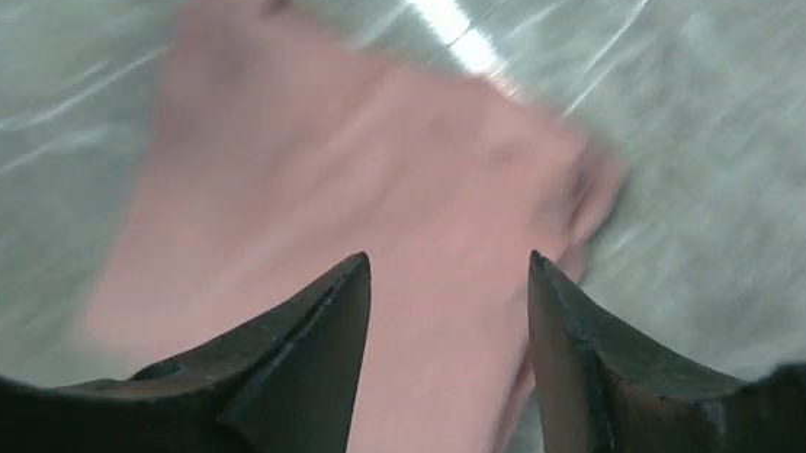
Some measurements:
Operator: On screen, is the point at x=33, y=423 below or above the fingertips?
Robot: Below.
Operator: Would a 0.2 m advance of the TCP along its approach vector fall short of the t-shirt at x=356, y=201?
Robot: Nope.
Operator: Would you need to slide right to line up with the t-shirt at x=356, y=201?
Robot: Nope.
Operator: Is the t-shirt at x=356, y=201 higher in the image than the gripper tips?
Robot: Yep.
